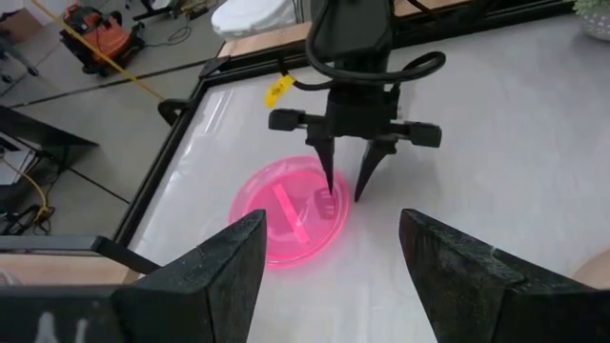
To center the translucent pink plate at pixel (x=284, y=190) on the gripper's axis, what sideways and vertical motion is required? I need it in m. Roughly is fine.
left: 0.04 m, down: 0.10 m

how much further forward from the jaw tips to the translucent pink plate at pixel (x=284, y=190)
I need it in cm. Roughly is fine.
28 cm

